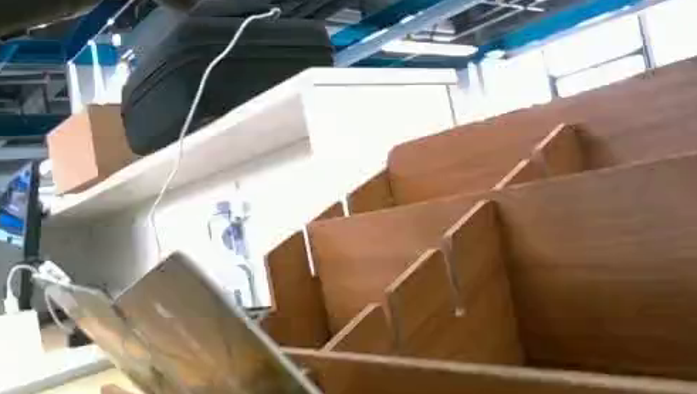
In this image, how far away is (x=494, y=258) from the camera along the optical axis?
0.181 metres

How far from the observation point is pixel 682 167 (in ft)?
0.469

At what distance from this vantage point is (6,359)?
1.861 ft

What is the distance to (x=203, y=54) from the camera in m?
0.660

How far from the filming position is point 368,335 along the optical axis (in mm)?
150

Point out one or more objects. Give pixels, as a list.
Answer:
- card [224, 386]

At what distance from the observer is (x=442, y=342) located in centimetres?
16.3

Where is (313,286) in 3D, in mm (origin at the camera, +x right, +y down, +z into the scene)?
(-16, 39, 262)

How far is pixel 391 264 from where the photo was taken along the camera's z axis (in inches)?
8.94

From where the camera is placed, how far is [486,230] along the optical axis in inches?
7.07
